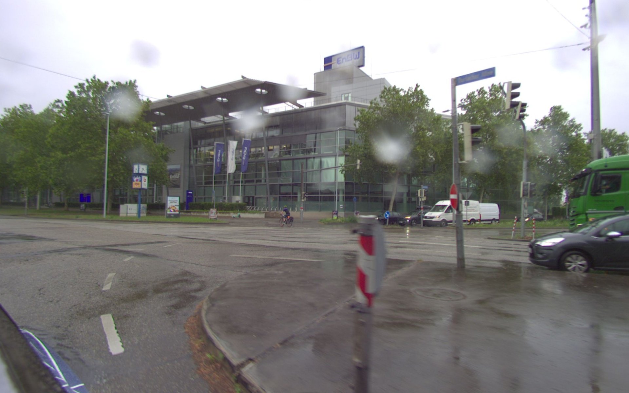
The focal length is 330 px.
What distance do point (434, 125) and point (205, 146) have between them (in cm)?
4281

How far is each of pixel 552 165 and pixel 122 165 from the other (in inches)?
2470

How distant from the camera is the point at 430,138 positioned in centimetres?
3485

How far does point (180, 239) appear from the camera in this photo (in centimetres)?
1361

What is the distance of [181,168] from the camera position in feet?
213

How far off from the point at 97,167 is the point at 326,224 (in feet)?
86.6

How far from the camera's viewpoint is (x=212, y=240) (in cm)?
1325

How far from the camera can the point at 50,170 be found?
132ft

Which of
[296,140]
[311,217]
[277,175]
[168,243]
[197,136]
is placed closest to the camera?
[168,243]

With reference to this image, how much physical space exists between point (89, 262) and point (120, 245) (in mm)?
3163

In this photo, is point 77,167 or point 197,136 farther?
point 197,136

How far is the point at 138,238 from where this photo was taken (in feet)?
42.7

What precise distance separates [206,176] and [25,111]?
32.0 meters

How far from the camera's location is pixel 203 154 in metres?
67.0

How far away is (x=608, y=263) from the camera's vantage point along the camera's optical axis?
7.42 metres

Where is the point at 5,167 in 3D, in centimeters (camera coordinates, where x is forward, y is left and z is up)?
(5506, 5132, 456)

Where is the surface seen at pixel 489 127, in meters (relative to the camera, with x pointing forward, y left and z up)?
(41.14, -22.63, 8.26)

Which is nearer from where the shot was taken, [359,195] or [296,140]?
[359,195]

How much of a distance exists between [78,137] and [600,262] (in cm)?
4634

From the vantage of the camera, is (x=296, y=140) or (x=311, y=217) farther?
(x=296, y=140)

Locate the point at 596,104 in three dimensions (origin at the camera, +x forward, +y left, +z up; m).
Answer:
(17.12, -15.00, 4.62)

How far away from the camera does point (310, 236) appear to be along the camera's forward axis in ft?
54.2

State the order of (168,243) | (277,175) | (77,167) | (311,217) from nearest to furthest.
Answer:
(168,243)
(77,167)
(311,217)
(277,175)
